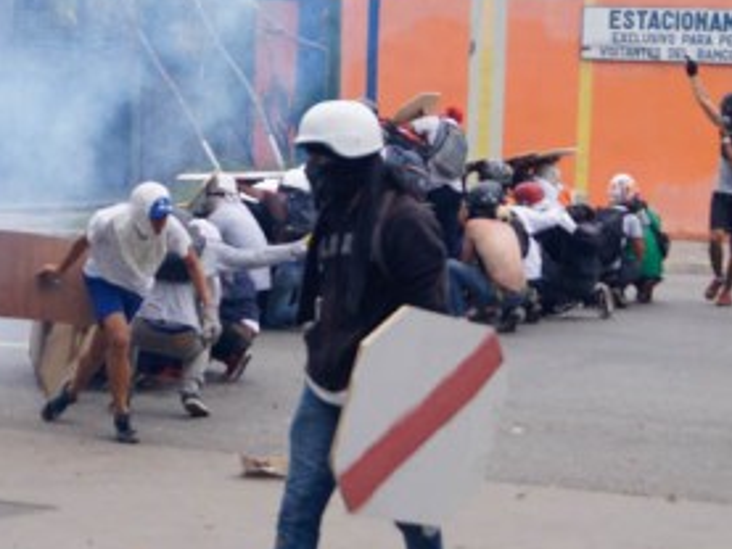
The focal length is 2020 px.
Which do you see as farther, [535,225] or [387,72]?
[387,72]

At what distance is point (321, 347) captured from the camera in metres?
6.26

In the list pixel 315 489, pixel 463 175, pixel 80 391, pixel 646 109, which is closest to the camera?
pixel 315 489

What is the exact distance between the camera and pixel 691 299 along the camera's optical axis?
17268 mm

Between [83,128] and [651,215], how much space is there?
11420mm

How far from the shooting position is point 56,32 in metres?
27.4

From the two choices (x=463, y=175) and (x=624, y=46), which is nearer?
(x=463, y=175)

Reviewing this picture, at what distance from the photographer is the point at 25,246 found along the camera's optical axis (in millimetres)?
11111

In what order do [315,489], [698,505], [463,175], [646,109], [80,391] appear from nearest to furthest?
[315,489], [698,505], [80,391], [463,175], [646,109]

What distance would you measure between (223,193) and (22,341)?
2.54m

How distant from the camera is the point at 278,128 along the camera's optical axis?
2785cm

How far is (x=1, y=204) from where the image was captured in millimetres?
23868

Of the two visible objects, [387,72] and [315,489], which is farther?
[387,72]

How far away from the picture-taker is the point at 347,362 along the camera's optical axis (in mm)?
6171

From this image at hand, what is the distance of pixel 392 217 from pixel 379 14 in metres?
20.4

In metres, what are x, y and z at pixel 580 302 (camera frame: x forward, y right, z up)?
(15.62, 1.64, -0.21)

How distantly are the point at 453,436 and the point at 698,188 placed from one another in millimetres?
19267

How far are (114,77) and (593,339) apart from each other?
46.0 ft

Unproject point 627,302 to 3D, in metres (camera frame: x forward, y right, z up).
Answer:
(16.68, 2.14, -0.22)

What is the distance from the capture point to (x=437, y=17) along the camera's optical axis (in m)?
26.1

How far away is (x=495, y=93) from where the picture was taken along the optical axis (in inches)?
1016

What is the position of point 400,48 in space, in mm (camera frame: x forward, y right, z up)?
(26343, 449, 2948)

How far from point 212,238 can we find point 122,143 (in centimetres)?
1466
